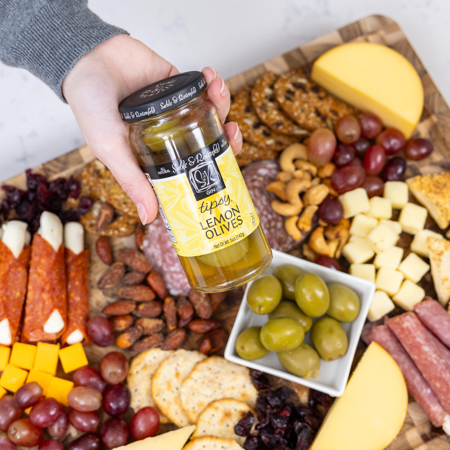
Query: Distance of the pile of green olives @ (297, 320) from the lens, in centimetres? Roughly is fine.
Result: Roughly 41 centimetres.
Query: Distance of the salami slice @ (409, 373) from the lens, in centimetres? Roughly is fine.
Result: Roughly 44 centimetres.
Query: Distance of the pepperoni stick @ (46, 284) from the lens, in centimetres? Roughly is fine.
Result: Roughly 44 centimetres.
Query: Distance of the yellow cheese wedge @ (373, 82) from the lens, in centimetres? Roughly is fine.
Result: Roughly 47 centimetres.
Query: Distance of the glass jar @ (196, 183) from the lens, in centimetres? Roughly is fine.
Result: Roughly 32 centimetres.
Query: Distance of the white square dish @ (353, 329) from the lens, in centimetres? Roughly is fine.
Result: Roughly 42 centimetres.
